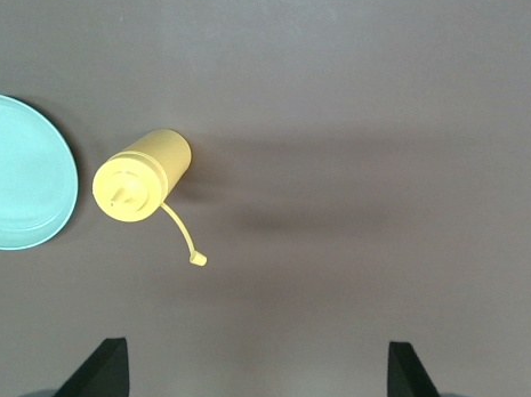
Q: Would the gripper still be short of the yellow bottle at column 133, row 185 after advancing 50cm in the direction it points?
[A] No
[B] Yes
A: [A] No
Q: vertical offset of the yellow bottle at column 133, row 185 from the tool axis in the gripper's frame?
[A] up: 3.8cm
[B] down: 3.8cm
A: [A] up: 3.8cm
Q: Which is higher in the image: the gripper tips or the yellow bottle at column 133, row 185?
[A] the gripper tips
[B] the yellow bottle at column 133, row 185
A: [B] the yellow bottle at column 133, row 185
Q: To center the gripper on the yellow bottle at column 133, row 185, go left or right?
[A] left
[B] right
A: [A] left
